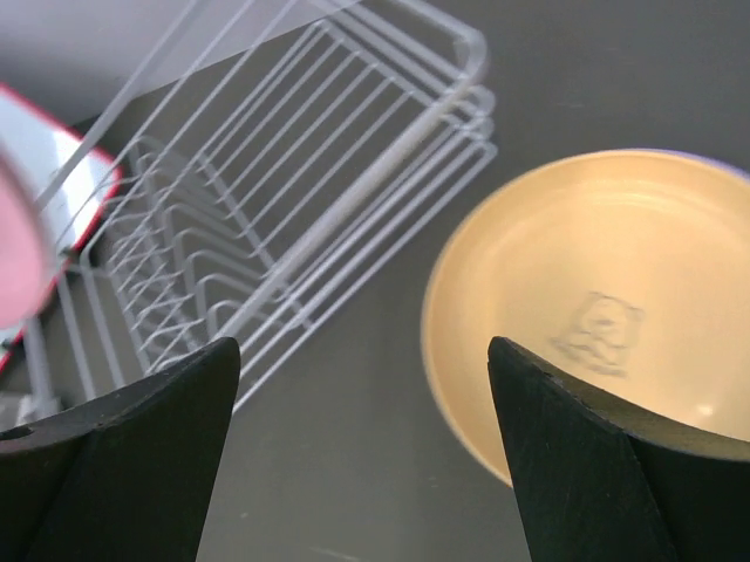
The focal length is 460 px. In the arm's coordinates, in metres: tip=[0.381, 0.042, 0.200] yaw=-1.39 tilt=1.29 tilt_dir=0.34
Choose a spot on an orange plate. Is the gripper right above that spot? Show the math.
Orange plate: pixel (605, 260)
Spot straight below the gripper: (500, 407)
Offset right in the image ≈ 0.076 m
Offset up in the image ≈ 0.079 m
Image right, in the arm's axes = (cos(yaw), sin(yaw)) = (cos(-1.39), sin(-1.39)) = (0.180, -0.984)
Image up, in the arm's axes = (-sin(yaw), cos(yaw)) = (0.984, 0.180)
Move = offset right × image right + offset up × image up = 0.076 × (0.180, -0.984) + 0.079 × (0.984, 0.180) = (0.091, -0.061) m
Goal = tip + move = (0.381, 0.042) + (0.091, -0.061) = (0.472, -0.019) m
Length of the move = √(0.091² + (-0.061)²) = 0.110 m
Lined up (within 0.02 m)? 0.110 ≥ 0.02, so no
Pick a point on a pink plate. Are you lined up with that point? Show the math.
Pink plate: pixel (25, 251)
Spot straight below the gripper: (500, 407)
Offset right in the image ≈ -0.182 m
Offset up in the image ≈ 0.065 m
Image right, in the arm's axes = (cos(yaw), sin(yaw)) = (cos(-1.39), sin(-1.39)) = (0.180, -0.984)
Image up, in the arm's axes = (-sin(yaw), cos(yaw)) = (0.984, 0.180)
Move = offset right × image right + offset up × image up = -0.182 × (0.180, -0.984) + 0.065 × (0.984, 0.180) = (0.031, 0.191) m
Goal = tip + move = (0.381, 0.042) + (0.031, 0.191) = (0.412, 0.233) m
Length of the move = √(0.031² + 0.191²) = 0.193 m
Lined up (within 0.02 m)? 0.193 ≥ 0.02, so no
